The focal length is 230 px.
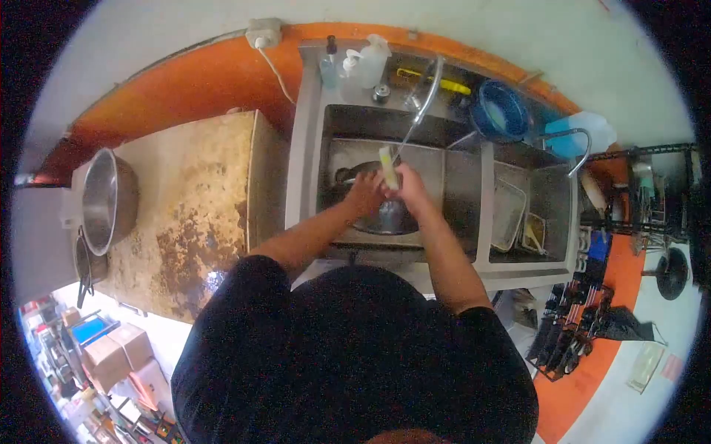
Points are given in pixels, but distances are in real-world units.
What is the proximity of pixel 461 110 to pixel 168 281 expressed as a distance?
1062 millimetres

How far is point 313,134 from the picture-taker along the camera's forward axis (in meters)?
0.557

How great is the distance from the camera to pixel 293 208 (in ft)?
1.853

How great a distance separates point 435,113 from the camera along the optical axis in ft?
2.084

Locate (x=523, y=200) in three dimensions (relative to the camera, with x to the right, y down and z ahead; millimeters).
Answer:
(705, -143, 791)

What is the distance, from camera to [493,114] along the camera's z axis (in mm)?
542

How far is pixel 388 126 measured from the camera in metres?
0.668

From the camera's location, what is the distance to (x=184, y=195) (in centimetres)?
50.5

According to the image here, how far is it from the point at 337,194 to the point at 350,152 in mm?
165

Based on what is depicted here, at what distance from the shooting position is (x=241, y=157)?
0.523 m

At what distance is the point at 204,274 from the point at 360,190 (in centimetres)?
50.0

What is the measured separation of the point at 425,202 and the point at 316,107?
39.0 cm

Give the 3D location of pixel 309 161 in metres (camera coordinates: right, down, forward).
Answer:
(-0.132, -0.189, 0.567)

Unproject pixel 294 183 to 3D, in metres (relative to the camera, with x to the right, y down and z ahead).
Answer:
(-0.169, -0.129, 0.563)

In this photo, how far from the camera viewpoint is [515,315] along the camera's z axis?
100.5cm

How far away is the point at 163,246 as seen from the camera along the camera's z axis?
1.631 feet
